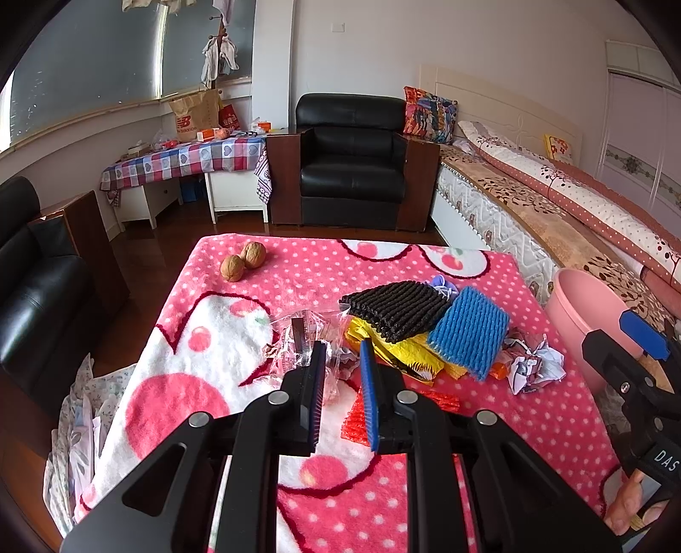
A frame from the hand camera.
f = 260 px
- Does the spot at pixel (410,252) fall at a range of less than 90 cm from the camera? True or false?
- True.
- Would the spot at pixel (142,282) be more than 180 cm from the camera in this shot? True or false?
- False.
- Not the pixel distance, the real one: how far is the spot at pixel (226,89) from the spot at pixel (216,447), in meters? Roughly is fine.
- About 2.27 m.
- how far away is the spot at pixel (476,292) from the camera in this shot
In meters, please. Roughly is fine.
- I'd say 0.23 m.
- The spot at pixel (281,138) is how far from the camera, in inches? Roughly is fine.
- It's about 46 in away.
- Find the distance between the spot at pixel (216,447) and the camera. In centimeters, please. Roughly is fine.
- Around 6 cm.
